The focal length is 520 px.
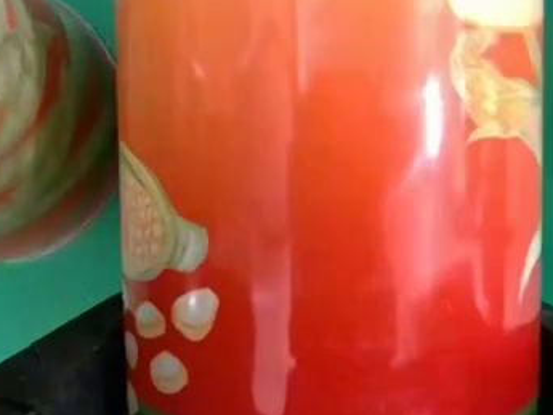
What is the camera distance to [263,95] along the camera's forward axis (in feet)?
0.205

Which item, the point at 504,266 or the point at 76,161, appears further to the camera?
the point at 76,161

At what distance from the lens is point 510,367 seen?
70mm

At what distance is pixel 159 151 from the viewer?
69 millimetres

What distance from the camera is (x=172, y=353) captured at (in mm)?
68

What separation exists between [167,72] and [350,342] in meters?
0.041

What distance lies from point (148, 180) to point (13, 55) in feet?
0.091

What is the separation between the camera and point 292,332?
2.47 inches

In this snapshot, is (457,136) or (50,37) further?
(50,37)

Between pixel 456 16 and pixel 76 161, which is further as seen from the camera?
pixel 76 161

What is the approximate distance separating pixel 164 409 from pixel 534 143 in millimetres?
63

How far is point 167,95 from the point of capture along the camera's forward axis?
6.8cm

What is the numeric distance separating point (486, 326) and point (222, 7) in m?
0.052

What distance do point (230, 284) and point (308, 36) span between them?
0.102 feet

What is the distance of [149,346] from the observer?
71 millimetres

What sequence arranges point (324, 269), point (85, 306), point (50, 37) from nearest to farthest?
1. point (324, 269)
2. point (50, 37)
3. point (85, 306)

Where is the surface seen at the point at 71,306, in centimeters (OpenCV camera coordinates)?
(-5.1, 2.5, 13.0)

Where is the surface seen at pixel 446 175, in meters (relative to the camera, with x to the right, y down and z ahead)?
(0.021, -0.004, 0.064)

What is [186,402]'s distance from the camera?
2.67 inches

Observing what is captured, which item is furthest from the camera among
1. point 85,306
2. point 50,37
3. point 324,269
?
point 85,306

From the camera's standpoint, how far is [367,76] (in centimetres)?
6.2

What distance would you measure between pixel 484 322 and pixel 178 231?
0.041 metres

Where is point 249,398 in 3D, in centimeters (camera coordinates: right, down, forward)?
(-0.3, 2.4, 6.4)
